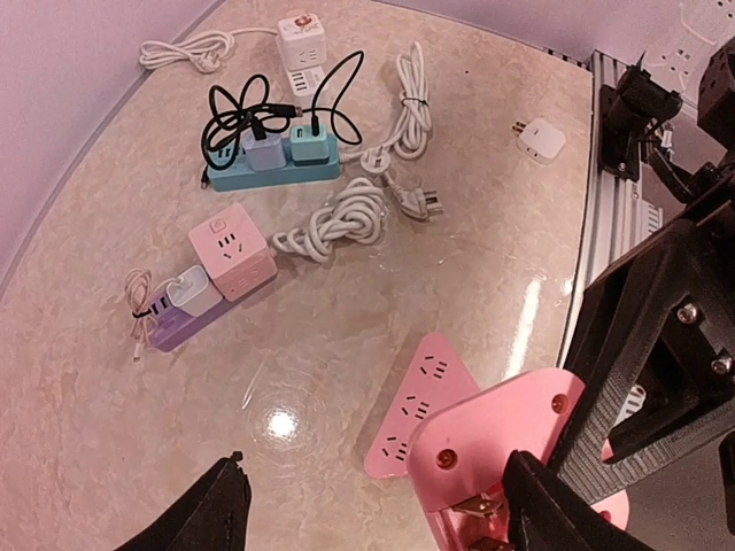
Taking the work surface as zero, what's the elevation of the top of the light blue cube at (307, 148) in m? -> 0.076
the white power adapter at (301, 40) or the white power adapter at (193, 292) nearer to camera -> white power adapter at (193, 292)
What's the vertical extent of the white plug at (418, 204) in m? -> 0.031
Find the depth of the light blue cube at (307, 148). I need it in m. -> 0.423
